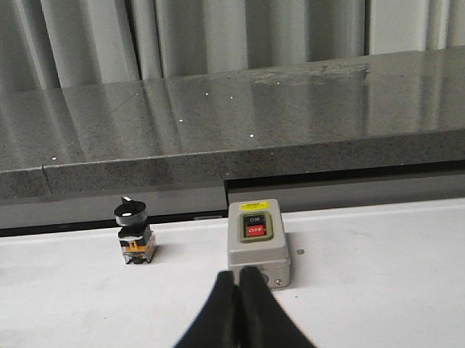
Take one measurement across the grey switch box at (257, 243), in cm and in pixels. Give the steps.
Real size ~ 5.6 cm
Endpoints: (228, 246), (286, 242)
Apparent size = sqrt((286 - 228)**2 + (246 - 242)**2) = 58 px
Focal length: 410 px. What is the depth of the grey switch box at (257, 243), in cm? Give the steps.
Depth = focal length * real size / apparent size = 410 * 5.6 / 58 = 39.6 cm
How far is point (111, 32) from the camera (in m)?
1.030
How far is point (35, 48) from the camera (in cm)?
106.5
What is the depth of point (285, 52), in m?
1.113
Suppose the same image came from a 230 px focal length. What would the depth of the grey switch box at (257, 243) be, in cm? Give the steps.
Depth = focal length * real size / apparent size = 230 * 5.6 / 58 = 22.2 cm
